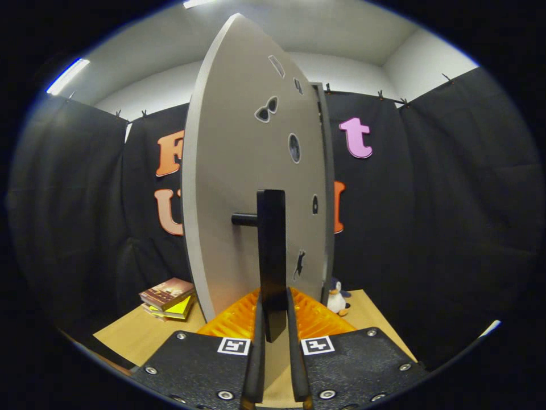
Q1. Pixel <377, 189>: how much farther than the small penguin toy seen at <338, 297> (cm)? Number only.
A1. 17.6

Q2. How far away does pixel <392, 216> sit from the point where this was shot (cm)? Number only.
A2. 69.6

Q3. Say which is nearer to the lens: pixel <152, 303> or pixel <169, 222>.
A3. pixel <152, 303>

